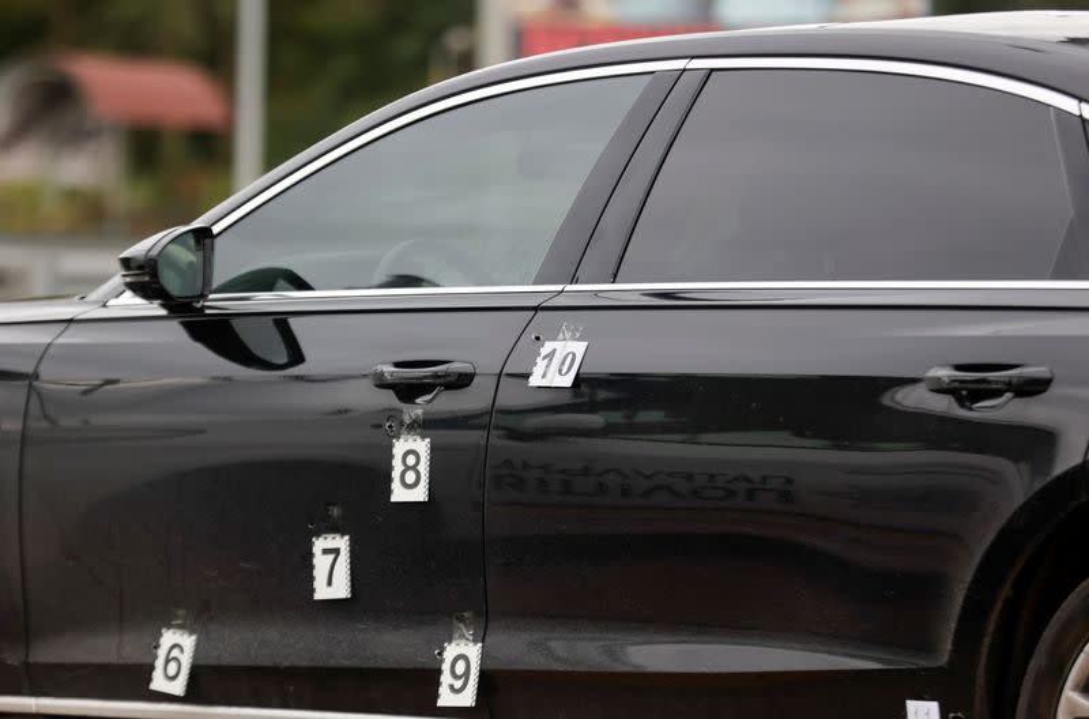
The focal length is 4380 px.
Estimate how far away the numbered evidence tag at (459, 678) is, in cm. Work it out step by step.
Edge pixels: (463, 639), (456, 707)
Actual span ≈ 12.6 cm
Span in pixels = √((463 − 456)² + (707 − 639)²) = 68 px
Depth = focal length × actual span ÷ span in pixels = 4380 × 12.6 ÷ 68 = 811.6 cm
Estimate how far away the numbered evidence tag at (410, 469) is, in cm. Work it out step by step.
Edge pixels: (411, 435), (409, 502)
Actual span ≈ 12.4 cm
Span in pixels = √((411 − 409)² + (502 − 435)²) = 67 px
Depth = focal length × actual span ÷ span in pixels = 4380 × 12.4 ÷ 67 = 810.6 cm
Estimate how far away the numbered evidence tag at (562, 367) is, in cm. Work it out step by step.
Edge pixels: (528, 386), (587, 342)
Actual span ≈ 13.1 cm
Span in pixels = √((587 − 528)² + (386 − 342)²) = 74 px
Depth = focal length × actual span ÷ span in pixels = 4380 × 13.1 ÷ 74 = 775.4 cm
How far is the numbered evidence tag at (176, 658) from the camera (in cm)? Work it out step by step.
Edge pixels: (180, 628), (166, 694)
Actual span ≈ 13.7 cm
Span in pixels = √((180 − 166)² + (694 − 628)²) = 67 px
Depth = focal length × actual span ÷ span in pixels = 4380 × 13.7 ÷ 67 = 895.6 cm
